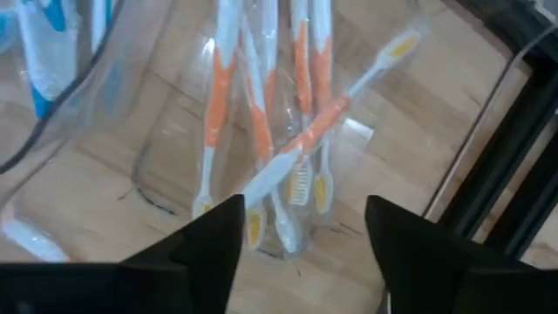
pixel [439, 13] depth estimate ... 22 cm
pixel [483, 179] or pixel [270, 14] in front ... pixel [270, 14]
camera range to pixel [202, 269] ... 6 cm
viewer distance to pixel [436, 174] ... 24 cm
